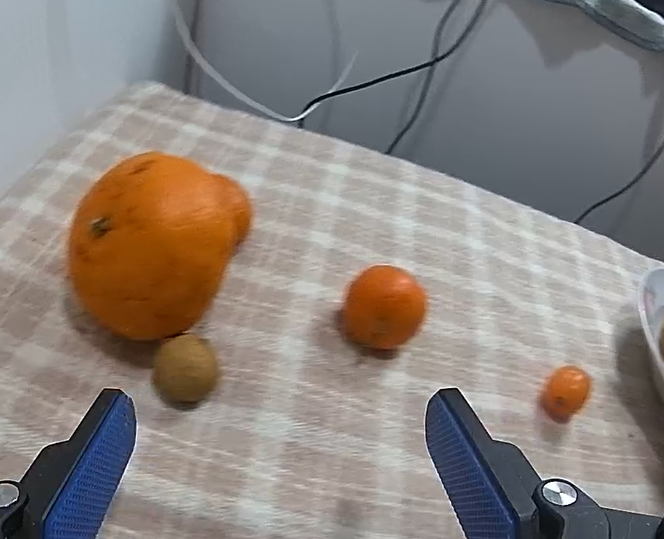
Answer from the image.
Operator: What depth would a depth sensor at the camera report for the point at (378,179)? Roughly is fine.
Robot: 326 mm.
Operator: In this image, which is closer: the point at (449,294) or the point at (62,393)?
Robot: The point at (62,393).
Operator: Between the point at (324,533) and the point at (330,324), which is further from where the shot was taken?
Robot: The point at (330,324).
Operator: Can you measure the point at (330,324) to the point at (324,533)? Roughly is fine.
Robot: 99 mm.
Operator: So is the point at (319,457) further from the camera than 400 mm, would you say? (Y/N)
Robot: N.
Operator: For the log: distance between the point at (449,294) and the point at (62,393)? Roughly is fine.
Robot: 199 mm.
